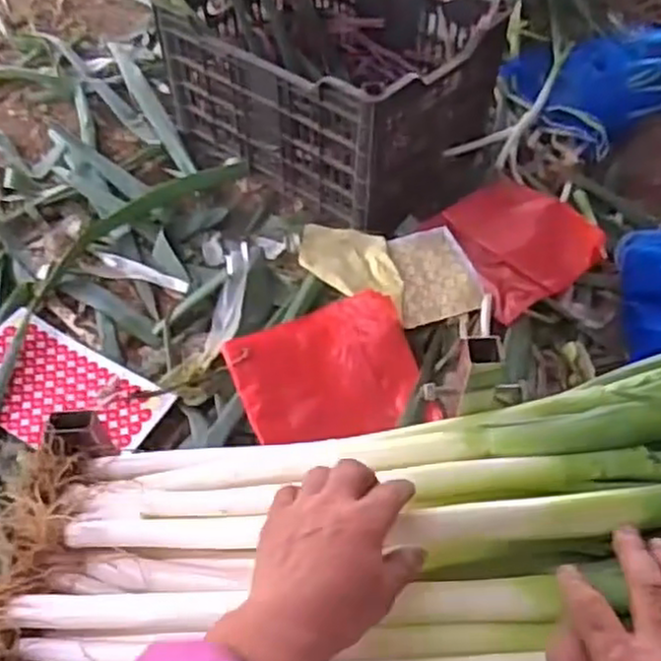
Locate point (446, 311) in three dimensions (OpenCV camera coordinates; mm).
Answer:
(165, -25, 1048)

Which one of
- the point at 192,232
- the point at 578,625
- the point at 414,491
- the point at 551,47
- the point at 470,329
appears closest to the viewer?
the point at 578,625

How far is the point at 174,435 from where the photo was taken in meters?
0.953

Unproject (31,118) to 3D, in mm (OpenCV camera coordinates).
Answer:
(-563, -396, 1372)

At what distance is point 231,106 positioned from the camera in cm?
119.2

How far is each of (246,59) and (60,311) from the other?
0.472 m

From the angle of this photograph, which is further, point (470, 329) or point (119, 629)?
point (470, 329)

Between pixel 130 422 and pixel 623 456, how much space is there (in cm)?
66.1

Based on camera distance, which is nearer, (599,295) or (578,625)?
(578,625)

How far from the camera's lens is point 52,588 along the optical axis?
1.701ft

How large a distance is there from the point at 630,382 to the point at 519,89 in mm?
963

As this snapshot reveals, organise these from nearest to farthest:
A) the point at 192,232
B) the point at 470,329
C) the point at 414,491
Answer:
the point at 414,491 < the point at 470,329 < the point at 192,232

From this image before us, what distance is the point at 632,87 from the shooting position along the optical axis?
1350 millimetres

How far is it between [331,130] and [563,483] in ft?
2.337

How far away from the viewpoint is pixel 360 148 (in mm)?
1056

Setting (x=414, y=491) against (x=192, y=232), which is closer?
(x=414, y=491)

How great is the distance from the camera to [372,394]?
0.992 m

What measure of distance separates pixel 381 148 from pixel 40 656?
0.795 m

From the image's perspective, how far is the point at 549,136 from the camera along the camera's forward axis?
50.65 inches

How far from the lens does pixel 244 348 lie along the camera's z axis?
0.982 meters

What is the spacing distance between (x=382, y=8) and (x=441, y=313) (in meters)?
0.568

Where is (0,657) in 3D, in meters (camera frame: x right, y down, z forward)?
(-0.229, 0.226, 0.478)

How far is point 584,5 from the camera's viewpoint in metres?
1.568
